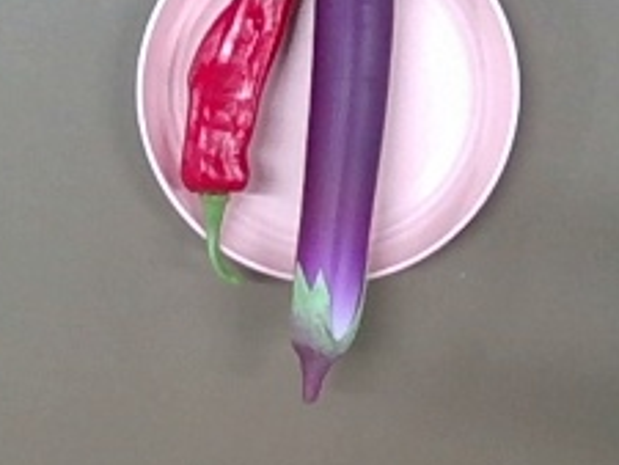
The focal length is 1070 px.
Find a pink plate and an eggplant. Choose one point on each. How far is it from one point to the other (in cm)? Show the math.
Pink plate: at (463, 103), depth ≈ 56.3 cm
Eggplant: at (339, 114), depth ≈ 53.0 cm
Difference in the image plane ≈ 6.7 cm
Depth difference = 56.3 − 53.0 = 3.3 cm
Straight-line distance = √(difference in the image plane² + depth difference²) = √(6.7² + 3.3²) = 7.5 cm
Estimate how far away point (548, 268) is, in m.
0.59
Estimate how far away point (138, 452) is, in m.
0.62
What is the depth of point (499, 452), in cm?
61.1
